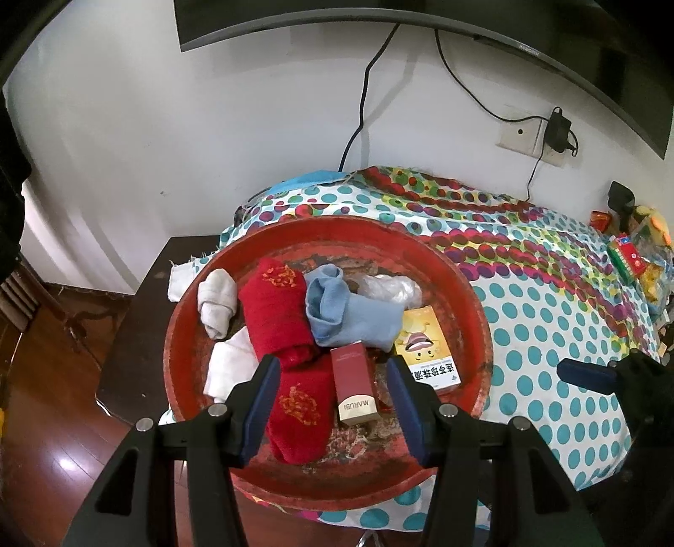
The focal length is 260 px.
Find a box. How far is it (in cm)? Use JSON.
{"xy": [352, 389], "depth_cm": 18.5}
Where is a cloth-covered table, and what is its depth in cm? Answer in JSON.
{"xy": [548, 320], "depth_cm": 25.9}
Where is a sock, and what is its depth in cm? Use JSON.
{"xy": [295, 404], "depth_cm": 17.4}
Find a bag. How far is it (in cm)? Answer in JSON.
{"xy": [390, 288], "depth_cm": 25.6}
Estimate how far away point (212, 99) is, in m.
0.338
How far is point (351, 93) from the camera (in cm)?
33.1
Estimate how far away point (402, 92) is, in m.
0.319
